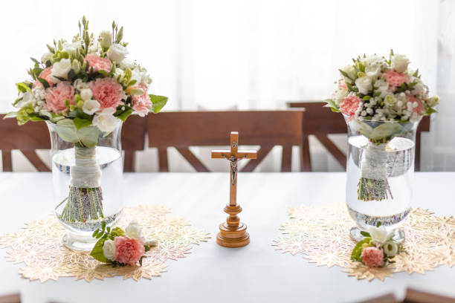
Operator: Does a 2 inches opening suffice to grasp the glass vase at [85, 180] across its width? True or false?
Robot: False
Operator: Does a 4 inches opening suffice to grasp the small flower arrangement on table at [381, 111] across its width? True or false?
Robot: False
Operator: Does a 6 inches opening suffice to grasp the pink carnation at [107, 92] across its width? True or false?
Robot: True
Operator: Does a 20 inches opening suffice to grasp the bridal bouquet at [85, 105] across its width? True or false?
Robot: True
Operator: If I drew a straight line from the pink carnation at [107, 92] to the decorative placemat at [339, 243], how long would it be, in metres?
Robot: Roughly 0.505 metres in a straight line.
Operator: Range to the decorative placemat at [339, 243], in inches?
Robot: Roughly 51.4 inches.
